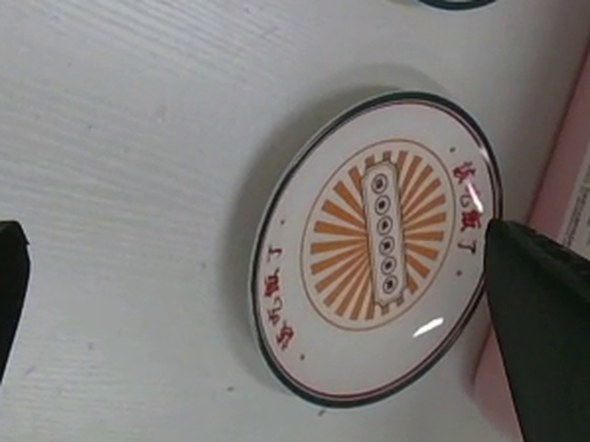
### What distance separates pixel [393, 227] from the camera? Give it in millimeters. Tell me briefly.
Maybe 438 mm.

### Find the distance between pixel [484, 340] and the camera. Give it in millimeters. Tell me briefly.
Looks like 520 mm.

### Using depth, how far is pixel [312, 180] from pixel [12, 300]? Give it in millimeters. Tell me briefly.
Around 255 mm, point to point.

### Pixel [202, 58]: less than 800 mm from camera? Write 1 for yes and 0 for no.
1

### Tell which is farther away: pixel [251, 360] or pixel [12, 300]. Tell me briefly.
Pixel [251, 360] is further.

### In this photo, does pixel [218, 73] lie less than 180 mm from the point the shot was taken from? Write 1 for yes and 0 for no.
0

